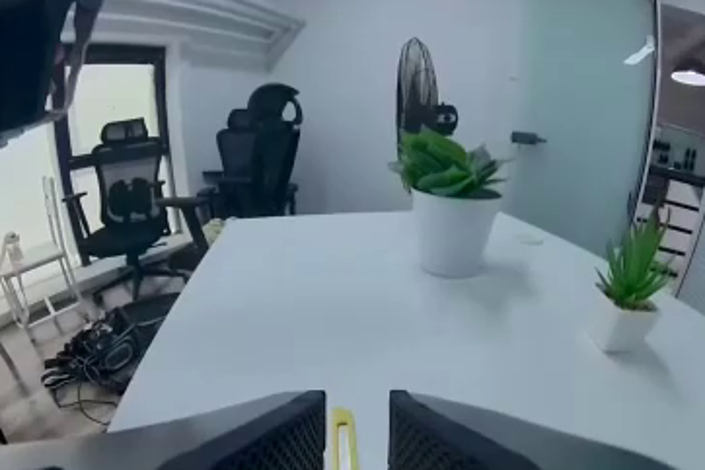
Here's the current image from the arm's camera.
The white pot @ column 454, row 227 is approximately 8.1cm in width.
